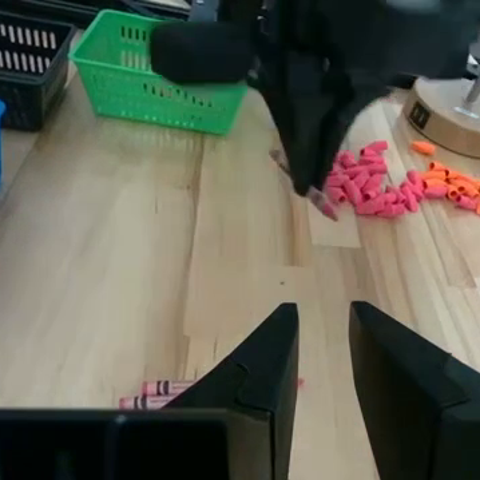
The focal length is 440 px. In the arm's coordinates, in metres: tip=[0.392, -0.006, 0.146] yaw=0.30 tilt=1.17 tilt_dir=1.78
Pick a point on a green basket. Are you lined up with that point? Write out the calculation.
Green basket: at (131, 94)
Where the gripper would land, going straight down: below the image
Gap right in the image ≈ -0.130 m
Gap up in the image ≈ 0.302 m
Image right, in the arm's axes = (cos(yaw), sin(yaw)) = (cos(0.30), sin(0.30)) = (0.955, 0.296)
Image up, in the arm's axes = (-sin(yaw), cos(yaw)) = (-0.296, 0.955)
Move = gap right × image right + gap up × image up = -0.130 × (0.955, 0.296) + 0.302 × (-0.296, 0.955) = (-0.214, 0.250) m
Target = tip + move = (0.392, -0.006) + (-0.214, 0.250) = (0.178, 0.244) m
Distance to move = √((-0.214)² + 0.250²) = 0.329 m
Lined up (within 0.02 m)? 0.329 ≥ 0.02, so no
